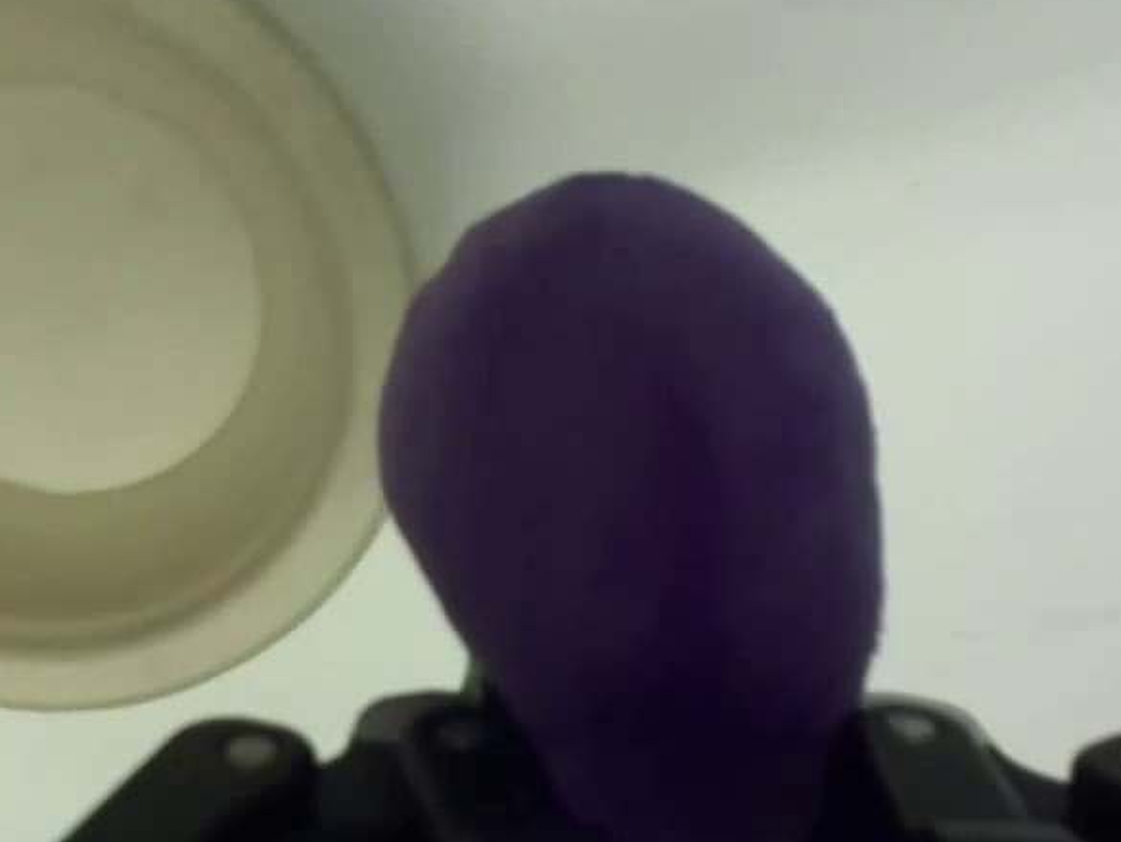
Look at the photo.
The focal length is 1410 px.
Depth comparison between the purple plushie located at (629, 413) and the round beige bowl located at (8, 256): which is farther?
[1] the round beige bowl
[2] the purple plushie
[1] the round beige bowl
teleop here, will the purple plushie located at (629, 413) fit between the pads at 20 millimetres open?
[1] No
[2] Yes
[1] No
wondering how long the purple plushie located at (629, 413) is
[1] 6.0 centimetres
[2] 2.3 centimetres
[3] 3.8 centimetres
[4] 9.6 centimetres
[1] 6.0 centimetres
